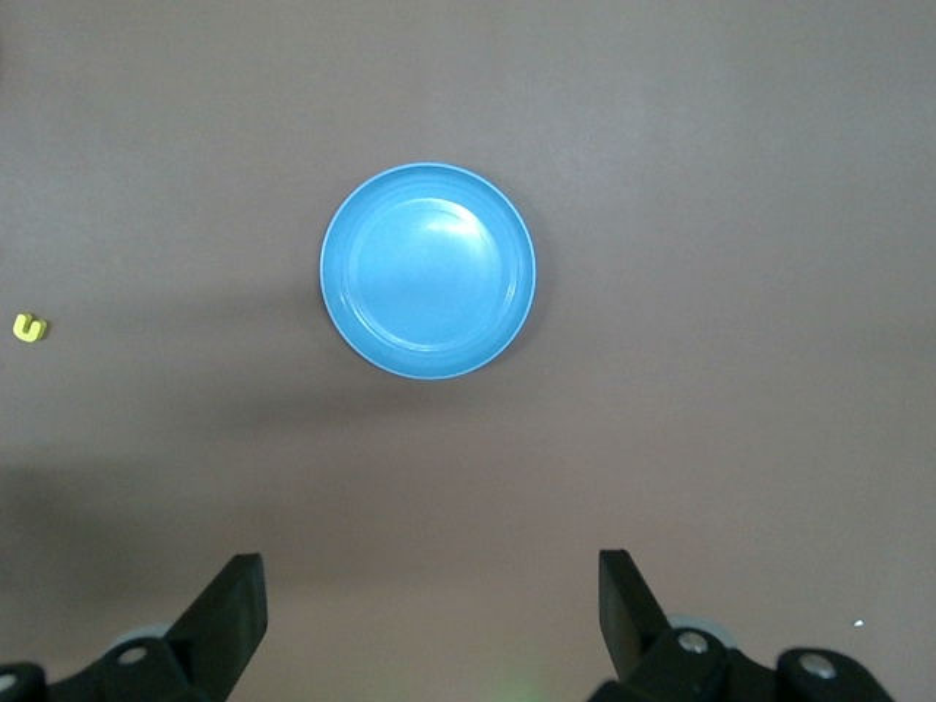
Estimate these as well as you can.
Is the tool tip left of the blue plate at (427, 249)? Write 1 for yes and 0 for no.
0
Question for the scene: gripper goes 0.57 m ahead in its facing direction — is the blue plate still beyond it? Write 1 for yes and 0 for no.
0
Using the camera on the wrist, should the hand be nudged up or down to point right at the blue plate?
The answer is up.
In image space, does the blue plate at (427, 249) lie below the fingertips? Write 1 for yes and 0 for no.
0.
